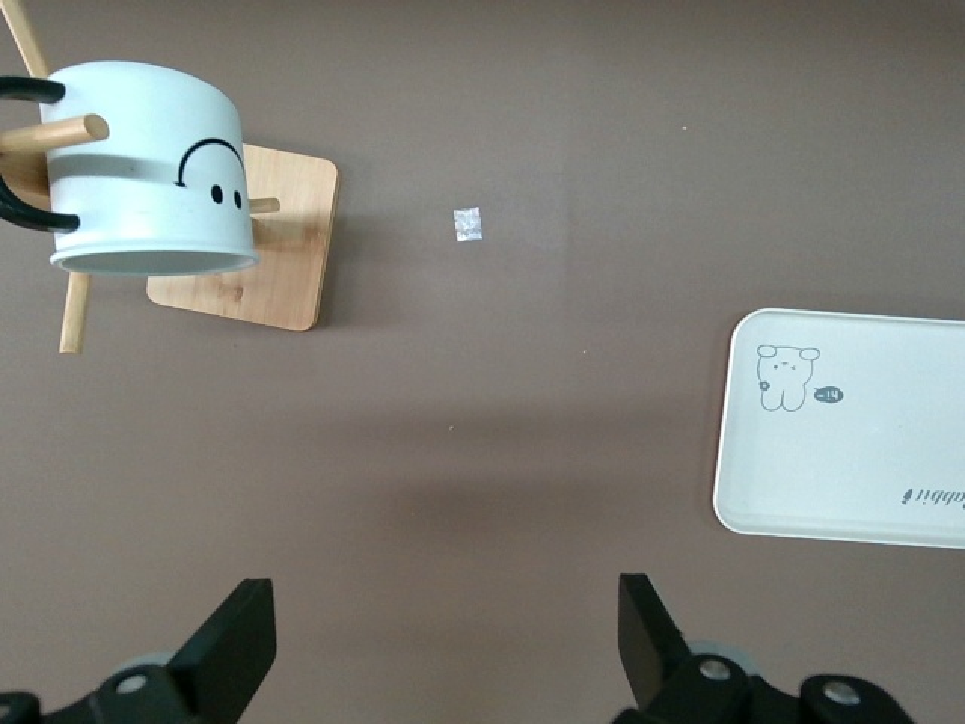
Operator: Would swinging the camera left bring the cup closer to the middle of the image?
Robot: yes
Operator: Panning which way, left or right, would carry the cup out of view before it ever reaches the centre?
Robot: right
